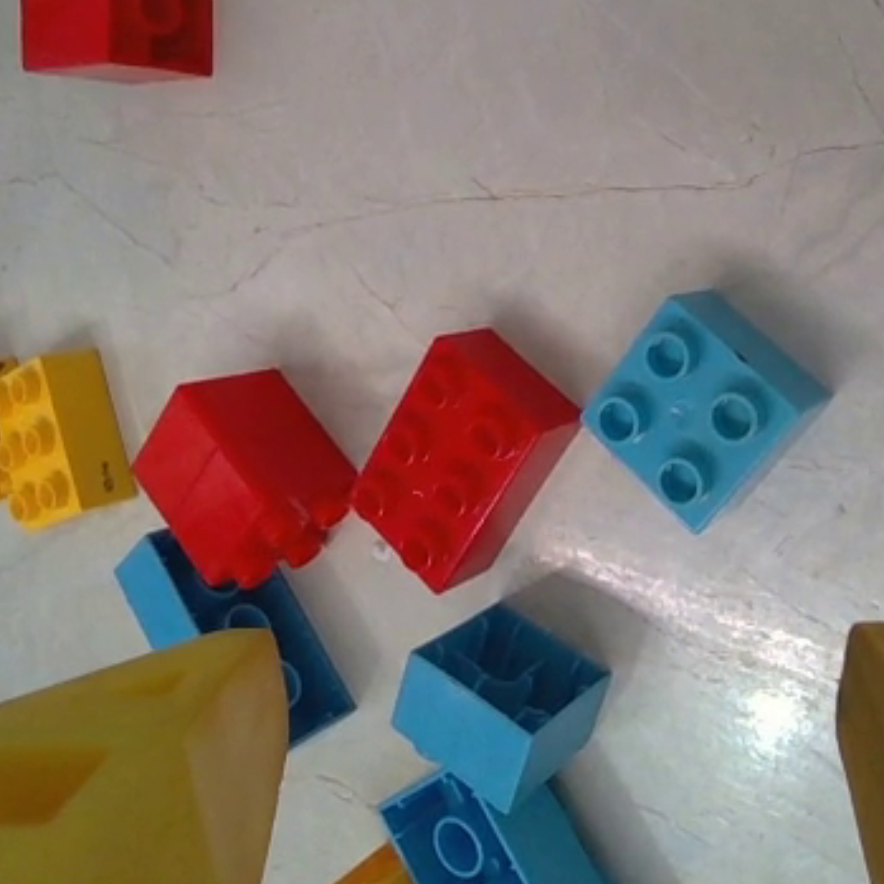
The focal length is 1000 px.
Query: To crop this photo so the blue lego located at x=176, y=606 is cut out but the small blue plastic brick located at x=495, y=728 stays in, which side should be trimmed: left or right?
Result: left
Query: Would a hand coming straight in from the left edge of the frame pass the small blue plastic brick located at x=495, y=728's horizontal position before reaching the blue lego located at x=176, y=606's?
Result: no
